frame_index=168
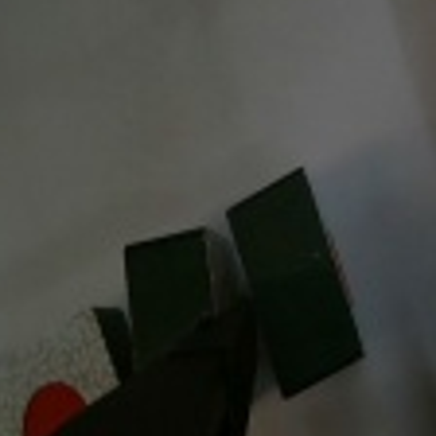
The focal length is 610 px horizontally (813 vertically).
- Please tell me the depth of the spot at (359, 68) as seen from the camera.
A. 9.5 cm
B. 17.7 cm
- B
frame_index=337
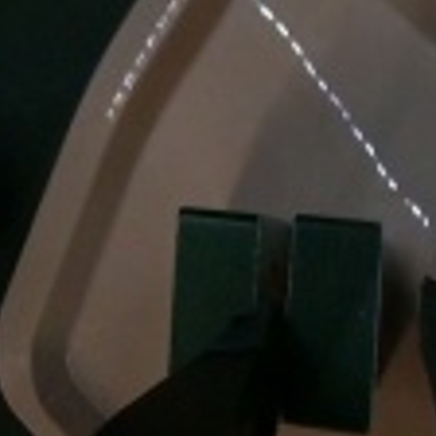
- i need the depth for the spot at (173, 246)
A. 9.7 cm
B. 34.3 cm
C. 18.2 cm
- C
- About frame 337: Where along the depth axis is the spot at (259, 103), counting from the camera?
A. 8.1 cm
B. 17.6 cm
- B
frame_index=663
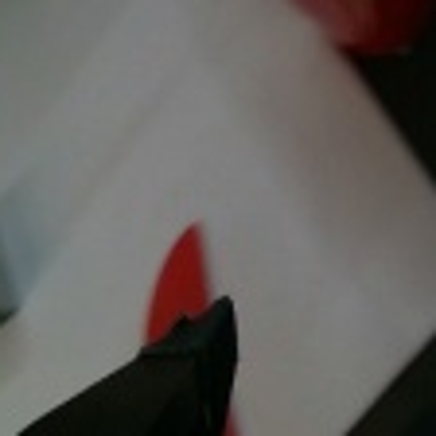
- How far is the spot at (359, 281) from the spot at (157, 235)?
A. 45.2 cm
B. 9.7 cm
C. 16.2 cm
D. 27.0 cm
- B
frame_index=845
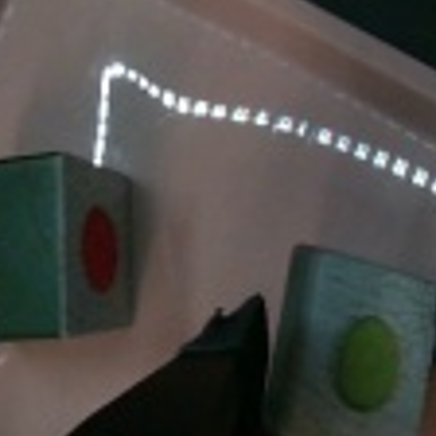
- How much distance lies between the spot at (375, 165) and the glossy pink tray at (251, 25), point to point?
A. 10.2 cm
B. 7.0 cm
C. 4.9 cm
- C
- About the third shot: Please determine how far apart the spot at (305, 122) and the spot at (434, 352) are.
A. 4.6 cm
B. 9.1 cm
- B
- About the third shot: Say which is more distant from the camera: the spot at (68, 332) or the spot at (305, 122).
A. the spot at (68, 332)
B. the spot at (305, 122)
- A
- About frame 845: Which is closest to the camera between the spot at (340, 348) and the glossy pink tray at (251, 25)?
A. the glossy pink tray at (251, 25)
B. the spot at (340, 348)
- B
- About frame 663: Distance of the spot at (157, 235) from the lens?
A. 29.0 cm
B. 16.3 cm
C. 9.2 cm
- A
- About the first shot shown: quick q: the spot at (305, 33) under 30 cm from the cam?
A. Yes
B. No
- A
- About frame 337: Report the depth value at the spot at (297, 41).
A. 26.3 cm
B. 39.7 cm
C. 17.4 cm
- C
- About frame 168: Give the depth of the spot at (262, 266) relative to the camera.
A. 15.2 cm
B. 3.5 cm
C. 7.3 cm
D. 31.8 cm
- A
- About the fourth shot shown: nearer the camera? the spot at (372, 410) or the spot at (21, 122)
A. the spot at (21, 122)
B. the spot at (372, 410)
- B
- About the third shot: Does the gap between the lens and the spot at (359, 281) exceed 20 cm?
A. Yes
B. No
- A
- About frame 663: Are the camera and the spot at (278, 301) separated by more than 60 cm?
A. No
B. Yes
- A
